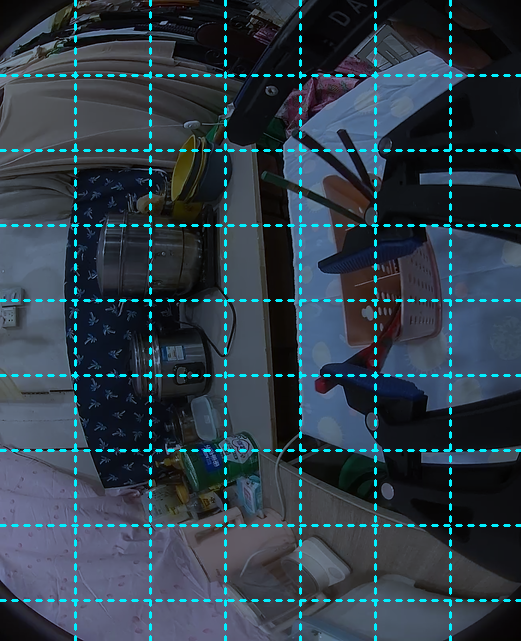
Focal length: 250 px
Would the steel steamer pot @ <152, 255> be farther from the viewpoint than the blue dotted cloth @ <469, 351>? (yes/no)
yes
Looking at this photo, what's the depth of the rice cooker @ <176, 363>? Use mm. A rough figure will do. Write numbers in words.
seven hundred thirty-four millimetres
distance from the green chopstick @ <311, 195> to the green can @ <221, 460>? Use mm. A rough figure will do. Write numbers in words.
five hundred eighty-five millimetres
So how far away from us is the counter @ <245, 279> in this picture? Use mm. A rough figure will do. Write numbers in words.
six hundred twenty-three millimetres
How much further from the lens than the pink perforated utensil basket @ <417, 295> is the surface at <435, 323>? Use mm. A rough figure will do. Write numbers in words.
forty-five millimetres
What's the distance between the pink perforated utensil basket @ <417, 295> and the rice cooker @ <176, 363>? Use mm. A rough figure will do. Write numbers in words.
six hundred ninety-one millimetres
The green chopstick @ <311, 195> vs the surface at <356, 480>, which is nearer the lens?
the green chopstick @ <311, 195>
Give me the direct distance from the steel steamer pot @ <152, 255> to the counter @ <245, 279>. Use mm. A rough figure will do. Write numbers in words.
two hundred seventy-five millimetres
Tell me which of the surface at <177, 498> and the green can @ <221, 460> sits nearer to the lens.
the green can @ <221, 460>
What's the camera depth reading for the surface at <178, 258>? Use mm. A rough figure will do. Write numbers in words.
six hundred eighty-seven millimetres
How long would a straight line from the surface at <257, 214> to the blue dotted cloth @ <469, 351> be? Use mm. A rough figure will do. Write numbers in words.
five hundred thirty-six millimetres
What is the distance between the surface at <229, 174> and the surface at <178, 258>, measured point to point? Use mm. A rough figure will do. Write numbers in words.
three hundred eighteen millimetres
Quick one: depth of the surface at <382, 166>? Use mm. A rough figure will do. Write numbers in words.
three hundred five millimetres
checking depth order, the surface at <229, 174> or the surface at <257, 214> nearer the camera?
the surface at <257, 214>
